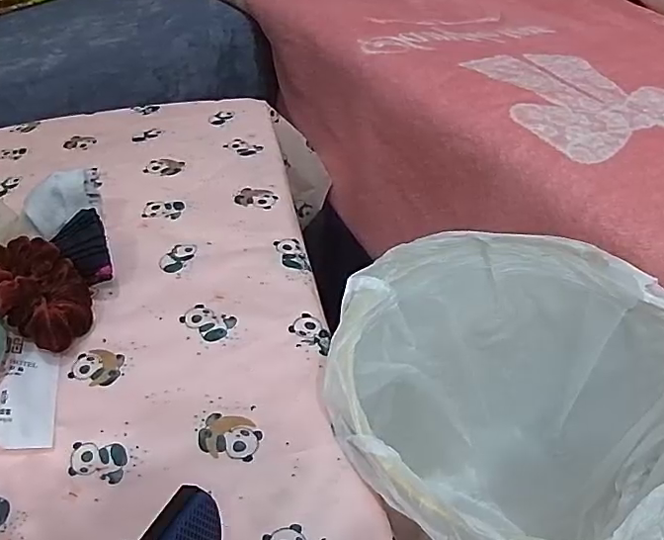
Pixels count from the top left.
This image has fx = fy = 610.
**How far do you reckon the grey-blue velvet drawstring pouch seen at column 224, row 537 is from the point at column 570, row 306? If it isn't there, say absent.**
absent

